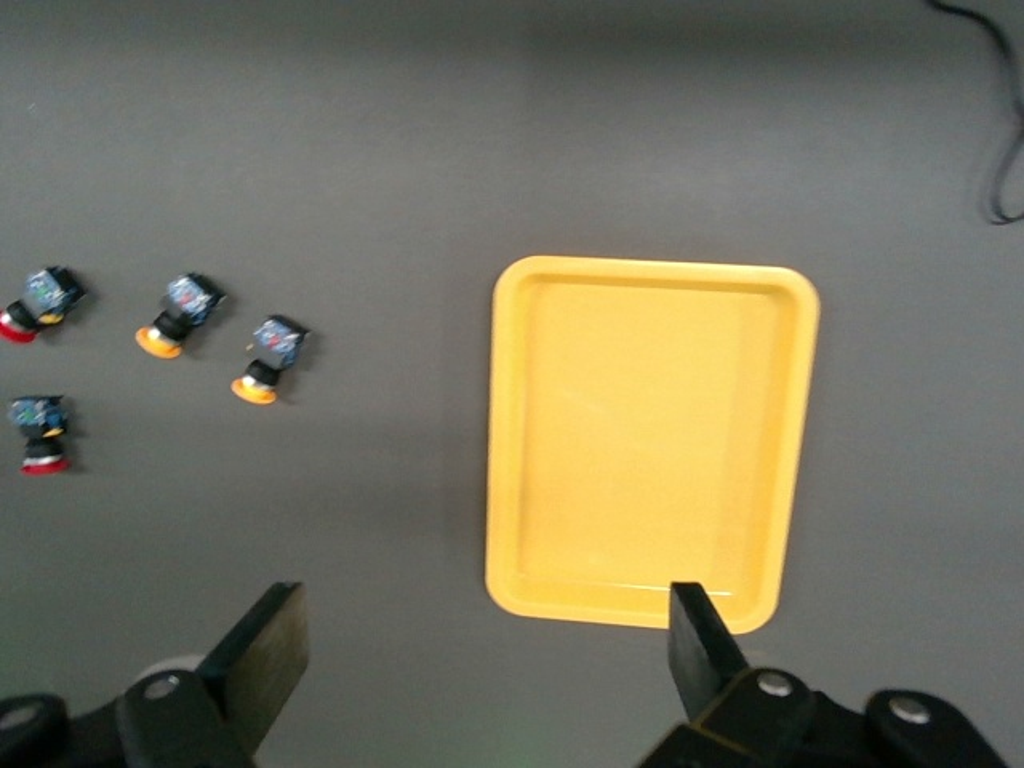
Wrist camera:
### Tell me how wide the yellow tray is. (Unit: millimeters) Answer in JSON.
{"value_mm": 268}

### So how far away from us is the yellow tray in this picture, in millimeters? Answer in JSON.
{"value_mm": 555}

